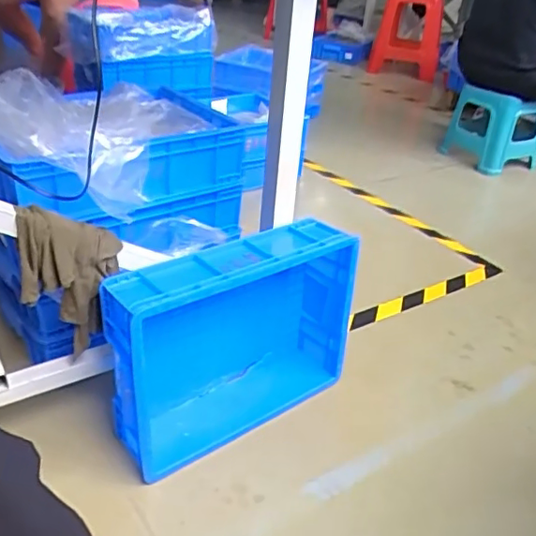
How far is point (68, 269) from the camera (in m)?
0.766
